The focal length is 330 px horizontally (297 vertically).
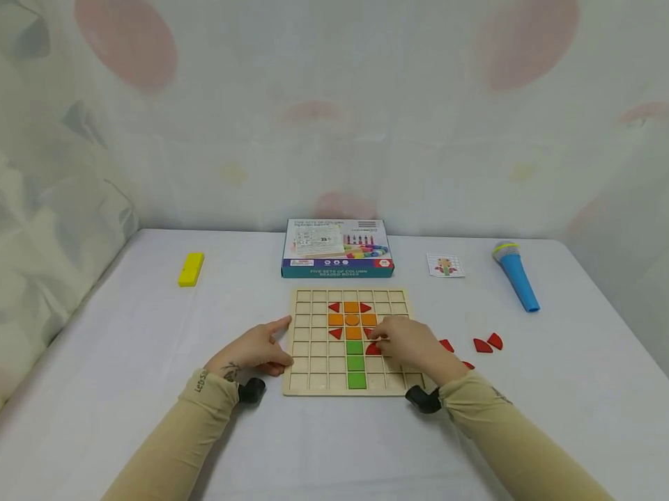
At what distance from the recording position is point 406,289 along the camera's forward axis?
655 millimetres

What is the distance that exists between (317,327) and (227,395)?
0.669 ft

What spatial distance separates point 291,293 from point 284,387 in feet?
0.632

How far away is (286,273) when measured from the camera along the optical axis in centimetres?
65.8

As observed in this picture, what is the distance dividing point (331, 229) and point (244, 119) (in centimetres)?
30.4

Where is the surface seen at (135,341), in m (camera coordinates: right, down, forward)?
(-0.342, 0.174, 0.557)

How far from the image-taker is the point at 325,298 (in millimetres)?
627

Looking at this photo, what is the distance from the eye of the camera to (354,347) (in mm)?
549

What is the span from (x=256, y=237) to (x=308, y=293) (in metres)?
0.230

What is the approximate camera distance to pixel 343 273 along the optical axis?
66.5cm

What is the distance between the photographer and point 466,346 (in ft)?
1.856

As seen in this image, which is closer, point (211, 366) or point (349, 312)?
point (211, 366)

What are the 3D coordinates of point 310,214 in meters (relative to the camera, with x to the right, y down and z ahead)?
(-0.058, -0.096, 0.783)

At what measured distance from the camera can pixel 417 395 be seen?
45.4cm

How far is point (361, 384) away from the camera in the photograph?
0.502m

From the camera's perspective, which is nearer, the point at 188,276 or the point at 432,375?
the point at 432,375

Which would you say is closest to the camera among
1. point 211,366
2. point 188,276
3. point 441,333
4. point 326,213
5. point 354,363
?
point 211,366

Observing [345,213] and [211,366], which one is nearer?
[211,366]

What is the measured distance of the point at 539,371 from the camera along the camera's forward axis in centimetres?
51.9

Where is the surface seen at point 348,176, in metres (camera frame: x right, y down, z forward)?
(0.029, -0.177, 0.706)

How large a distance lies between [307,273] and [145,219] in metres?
0.439

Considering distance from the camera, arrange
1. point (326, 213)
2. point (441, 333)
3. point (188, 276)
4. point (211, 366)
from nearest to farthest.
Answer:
1. point (211, 366)
2. point (441, 333)
3. point (188, 276)
4. point (326, 213)

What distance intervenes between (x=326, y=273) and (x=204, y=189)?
34.6 centimetres
